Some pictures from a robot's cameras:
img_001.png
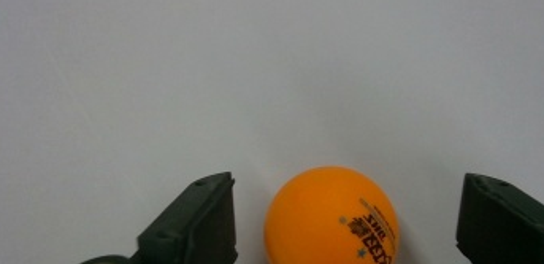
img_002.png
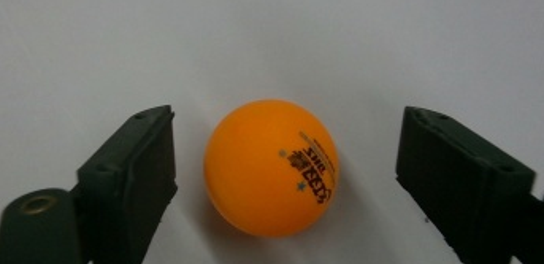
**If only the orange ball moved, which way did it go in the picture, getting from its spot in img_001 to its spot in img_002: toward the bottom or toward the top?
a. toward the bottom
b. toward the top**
b

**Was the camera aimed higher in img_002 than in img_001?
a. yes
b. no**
b

